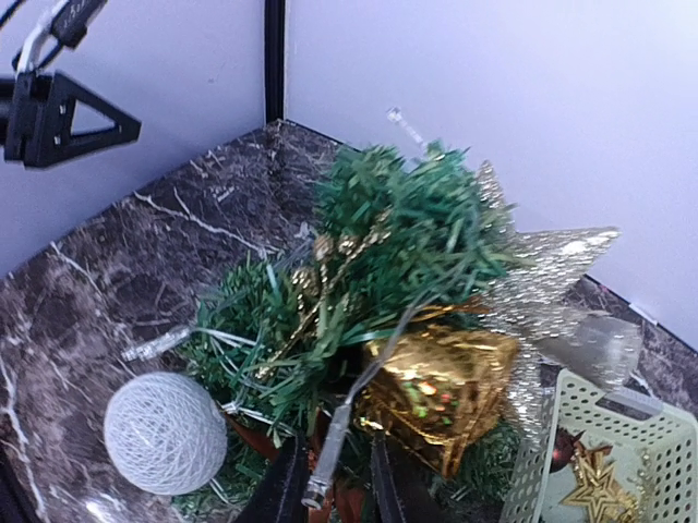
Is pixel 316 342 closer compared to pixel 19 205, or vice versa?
pixel 316 342

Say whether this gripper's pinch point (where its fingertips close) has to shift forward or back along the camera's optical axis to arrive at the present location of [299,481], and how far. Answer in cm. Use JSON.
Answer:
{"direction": "back", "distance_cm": 2.0}

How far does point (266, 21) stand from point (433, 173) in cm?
70.9

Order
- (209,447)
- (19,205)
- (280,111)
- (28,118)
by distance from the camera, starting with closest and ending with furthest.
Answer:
(209,447)
(28,118)
(19,205)
(280,111)

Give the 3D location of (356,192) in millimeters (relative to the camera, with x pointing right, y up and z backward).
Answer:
(6, 24, -127)

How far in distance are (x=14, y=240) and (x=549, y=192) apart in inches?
33.14

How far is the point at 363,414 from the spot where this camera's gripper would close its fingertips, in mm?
13

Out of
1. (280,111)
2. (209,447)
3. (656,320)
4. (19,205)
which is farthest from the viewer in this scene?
(280,111)

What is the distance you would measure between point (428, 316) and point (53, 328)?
46.4cm

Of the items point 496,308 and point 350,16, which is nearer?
point 496,308

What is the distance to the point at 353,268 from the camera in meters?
0.11

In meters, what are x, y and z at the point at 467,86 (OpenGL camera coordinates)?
(0.195, 0.268, -0.503)

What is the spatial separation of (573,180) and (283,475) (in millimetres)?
564

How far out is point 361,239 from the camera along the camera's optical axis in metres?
0.12

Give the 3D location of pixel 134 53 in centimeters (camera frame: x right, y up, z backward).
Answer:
(-32.1, 32.7, -46.3)

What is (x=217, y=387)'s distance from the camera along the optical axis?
0.14 m

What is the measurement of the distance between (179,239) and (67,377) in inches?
9.42

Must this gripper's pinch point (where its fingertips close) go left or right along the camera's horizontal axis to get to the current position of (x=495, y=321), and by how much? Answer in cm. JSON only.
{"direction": "right", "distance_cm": 4.7}

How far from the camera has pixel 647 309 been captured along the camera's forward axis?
0.47m

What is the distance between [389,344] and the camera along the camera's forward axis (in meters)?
0.09

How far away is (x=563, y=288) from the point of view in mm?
95

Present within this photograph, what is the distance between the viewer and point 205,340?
137 millimetres

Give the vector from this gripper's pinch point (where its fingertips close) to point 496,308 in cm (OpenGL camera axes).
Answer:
(4.7, 3.8, -1.1)

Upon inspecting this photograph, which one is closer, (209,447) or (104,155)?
(209,447)

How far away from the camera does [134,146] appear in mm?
556

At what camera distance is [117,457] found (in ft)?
0.37

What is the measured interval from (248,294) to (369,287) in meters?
0.06
